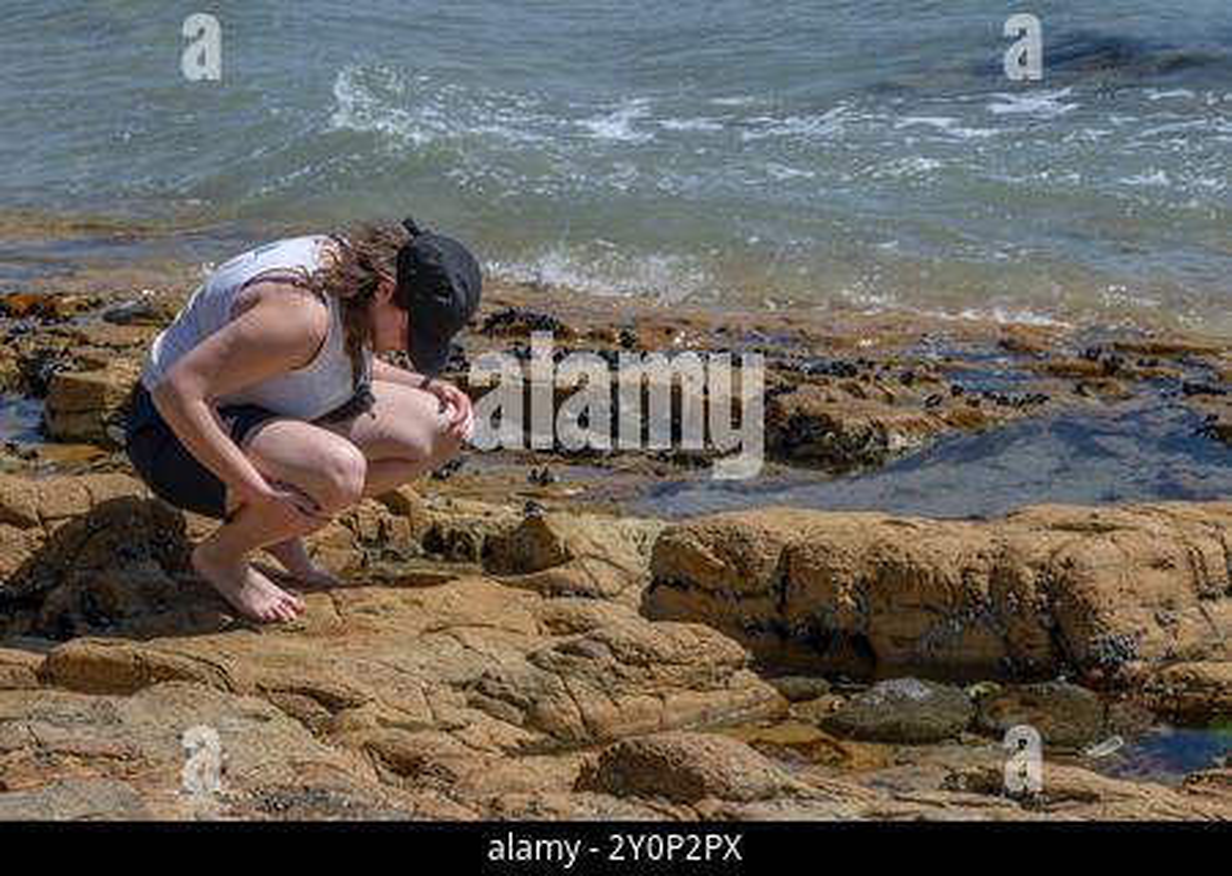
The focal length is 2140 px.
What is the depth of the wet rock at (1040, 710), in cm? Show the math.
Opposite edges: (975, 711), (1105, 716)
True size ≈ 35.0 cm
Apparent size = √((1105 - 975)² + (716 - 711)²) = 130 px
Depth = focal length · true size / apparent size = 2140 · 35.0 / 130 = 576.2 cm
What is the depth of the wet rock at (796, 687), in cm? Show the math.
Opposite edges: (771, 684), (830, 684)
True size ≈ 16.6 cm
Apparent size = 830 - 771 = 59 px
Depth = focal length · true size / apparent size = 2140 · 16.6 / 59 = 602.1 cm
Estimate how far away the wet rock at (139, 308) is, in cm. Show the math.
Opposite edges: (104, 310), (176, 309)
True size ≈ 38.7 cm
Apparent size = √((176 - 104)² + (310 - 309)²) = 72 px
Depth = focal length · true size / apparent size = 2140 · 38.7 / 72 = 1150.2 cm
